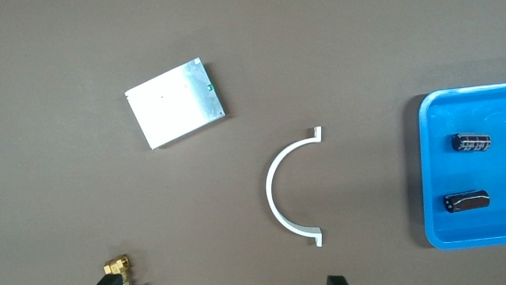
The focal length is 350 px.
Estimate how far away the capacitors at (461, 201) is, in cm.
54.4
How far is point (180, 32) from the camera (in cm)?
56.7
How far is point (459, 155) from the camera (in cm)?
58.3
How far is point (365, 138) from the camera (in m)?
0.583
